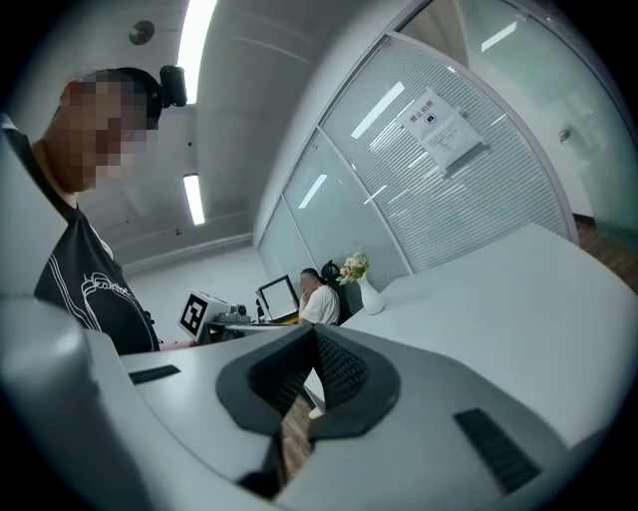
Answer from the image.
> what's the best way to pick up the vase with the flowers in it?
grip it gently around the body and keep it upright so it doesn't tip or crack.
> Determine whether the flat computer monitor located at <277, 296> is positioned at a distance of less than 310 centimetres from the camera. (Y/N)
Y
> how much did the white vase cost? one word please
unknown
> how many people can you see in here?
two people
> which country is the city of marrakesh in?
morocco
